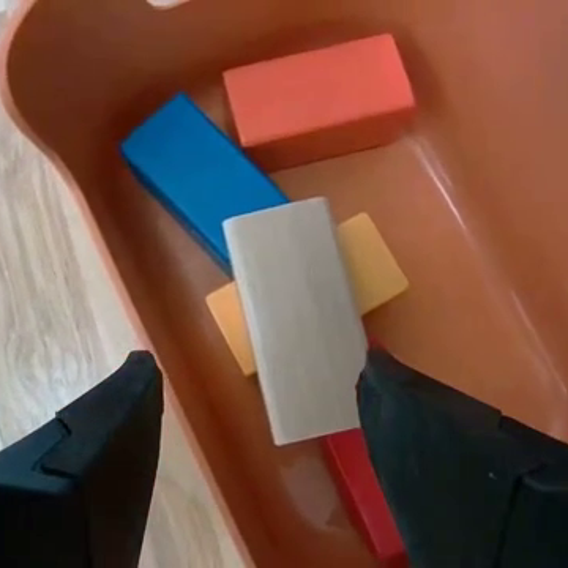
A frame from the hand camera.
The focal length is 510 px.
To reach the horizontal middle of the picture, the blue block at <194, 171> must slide right.
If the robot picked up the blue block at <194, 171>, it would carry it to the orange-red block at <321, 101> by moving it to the right in the frame.
